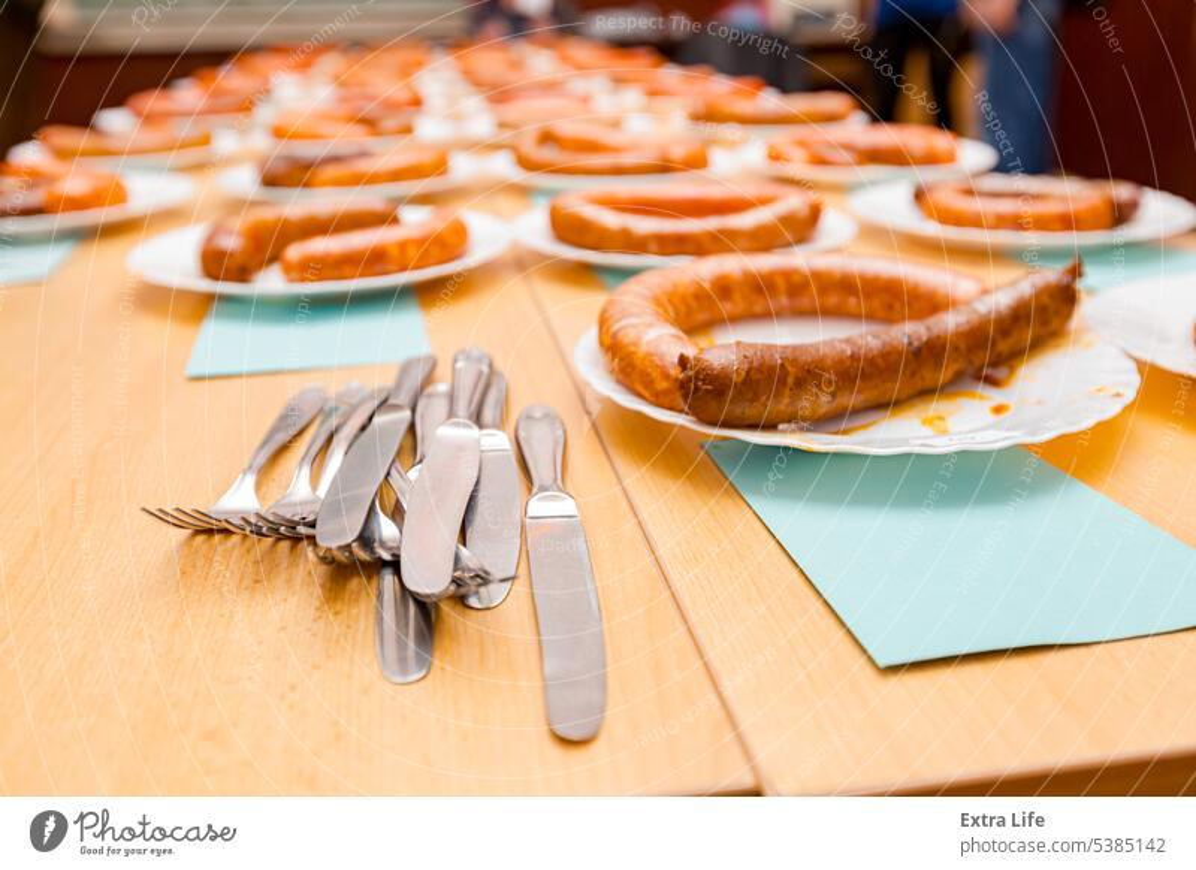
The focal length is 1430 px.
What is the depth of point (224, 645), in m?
0.538
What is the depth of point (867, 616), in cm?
54.1
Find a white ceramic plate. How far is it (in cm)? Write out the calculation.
Pixel: (923, 420)
Edges: (582, 375), (1129, 402)
Span in pixels = √((1129 - 582)² + (402 - 375)²) = 548 px
Actual span ≈ 25.6 cm
Distance from the camera = focal length · actual span / span in pixels = 1430 · 25.6 / 548 = 66.8 cm
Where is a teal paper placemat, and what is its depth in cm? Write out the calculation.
Pixel: (307, 335)
Edges: (193, 347), (423, 323)
Span in pixels = √((423 - 193)² + (347 - 323)²) = 231 px
Actual span ≈ 13.6 cm
Distance from the camera = focal length · actual span / span in pixels = 1430 · 13.6 / 231 = 84.2 cm
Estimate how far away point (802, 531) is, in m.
0.594
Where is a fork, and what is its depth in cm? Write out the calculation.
Pixel: (247, 480)
Edges: (195, 531), (323, 390)
Span in pixels = √((323 - 195)² + (531 - 390)²) = 190 px
Actual span ≈ 8.3 cm
Distance from the camera = focal length · actual span / span in pixels = 1430 · 8.3 / 190 = 62.5 cm
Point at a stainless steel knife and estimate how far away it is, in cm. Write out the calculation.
Pixel: (561, 582)
Edges: (537, 405), (582, 737)
Span in pixels = √((582 - 537)² + (737 - 405)²) = 335 px
Actual span ≈ 13.0 cm
Distance from the camera = focal length · actual span / span in pixels = 1430 · 13.0 / 335 = 55.5 cm
